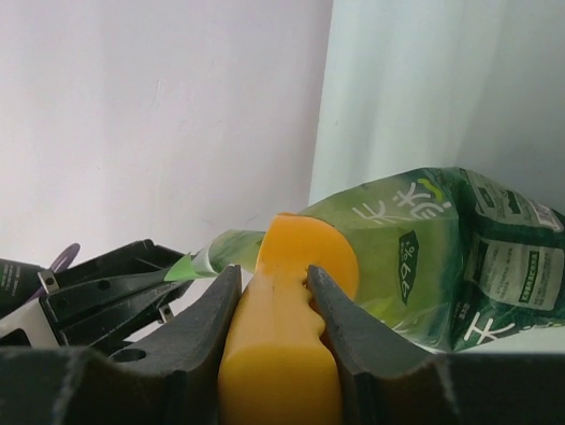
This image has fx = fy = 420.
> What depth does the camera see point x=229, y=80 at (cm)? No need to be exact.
88 cm
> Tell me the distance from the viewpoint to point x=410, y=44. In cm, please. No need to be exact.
56 cm
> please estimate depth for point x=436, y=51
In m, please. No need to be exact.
0.50 m
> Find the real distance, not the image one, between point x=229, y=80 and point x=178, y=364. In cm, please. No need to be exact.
87 cm
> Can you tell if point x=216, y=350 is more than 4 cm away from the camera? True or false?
true
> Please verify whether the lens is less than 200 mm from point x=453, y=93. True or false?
false
